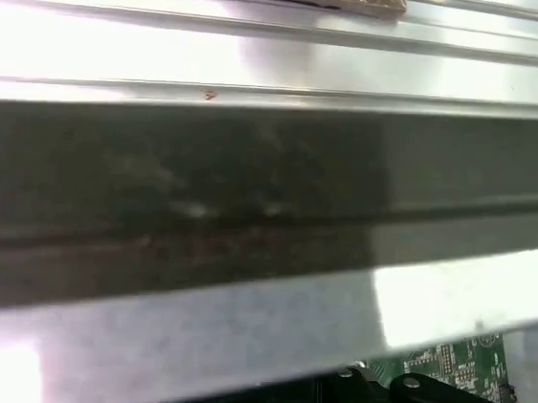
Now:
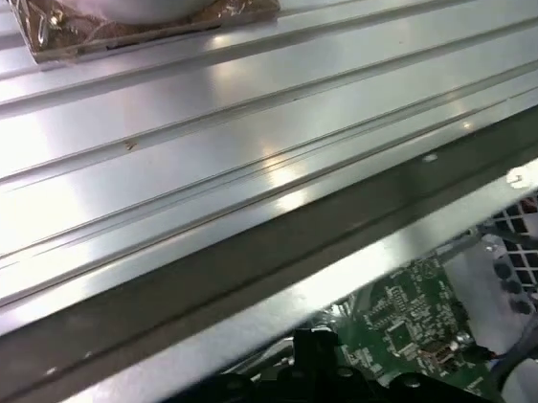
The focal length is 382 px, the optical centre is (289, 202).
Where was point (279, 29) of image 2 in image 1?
[396, 32]
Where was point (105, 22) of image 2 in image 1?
out of view
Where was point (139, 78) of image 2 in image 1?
[243, 30]
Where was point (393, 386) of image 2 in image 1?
on the gripper
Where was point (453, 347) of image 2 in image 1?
out of view
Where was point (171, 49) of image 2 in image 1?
[284, 13]
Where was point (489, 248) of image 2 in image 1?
out of view
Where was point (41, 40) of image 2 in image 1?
out of view
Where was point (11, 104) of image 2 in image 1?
[107, 10]
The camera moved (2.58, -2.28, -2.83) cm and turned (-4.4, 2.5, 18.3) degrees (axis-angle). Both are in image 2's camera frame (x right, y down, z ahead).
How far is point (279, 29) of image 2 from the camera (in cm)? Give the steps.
In image 1: (396, 32)
Lens distortion: small
Without the rotation = (396, 32) rotated by (4.4, -2.5, -18.3) degrees = (317, -26)
Parallax in y = -26 - 29 = -55 px
Pixels from centre = -26 - 202 = -228 px
Depth = (focal length * move down - pixels from centre * move ahead) / parallax = (382 * (-2.28) - (-228) * (-2.83)) / (-55) = (-870.96 - 645.24) / (-55) = -1516.2 / (-55) = 27.6 cm
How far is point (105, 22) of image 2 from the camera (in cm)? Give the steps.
In image 1: out of view, so can't triangulate
Depth: about 22.5 cm
